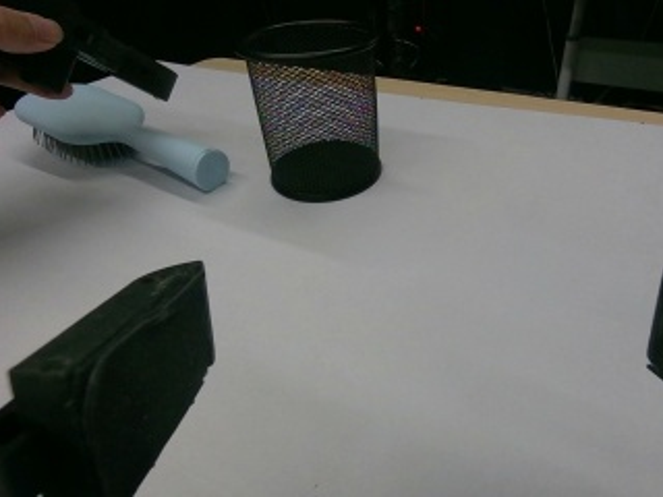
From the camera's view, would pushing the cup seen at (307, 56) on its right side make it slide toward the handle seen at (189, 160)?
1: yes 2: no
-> 1: yes
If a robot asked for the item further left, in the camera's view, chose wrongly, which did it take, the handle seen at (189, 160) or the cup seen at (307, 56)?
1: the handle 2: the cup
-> 2: the cup
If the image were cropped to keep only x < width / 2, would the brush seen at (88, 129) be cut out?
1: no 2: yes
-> 1: no
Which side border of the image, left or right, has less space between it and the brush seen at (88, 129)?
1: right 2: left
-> 2: left
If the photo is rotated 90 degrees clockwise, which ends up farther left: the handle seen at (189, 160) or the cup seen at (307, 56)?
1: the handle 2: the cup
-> 1: the handle
